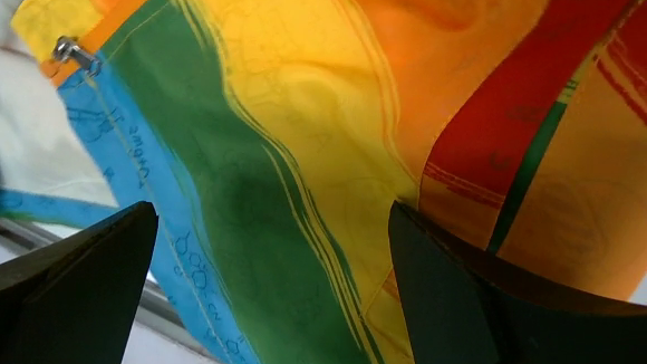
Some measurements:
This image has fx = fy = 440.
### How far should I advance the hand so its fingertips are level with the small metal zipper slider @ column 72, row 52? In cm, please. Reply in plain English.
The forward distance from the fingertips along the tool axis to the small metal zipper slider @ column 72, row 52 is 8.6 centimeters.

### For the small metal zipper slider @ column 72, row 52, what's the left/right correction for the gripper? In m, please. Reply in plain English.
Relative to the jaws, the side-to-side position of the small metal zipper slider @ column 72, row 52 is 0.096 meters to the left.

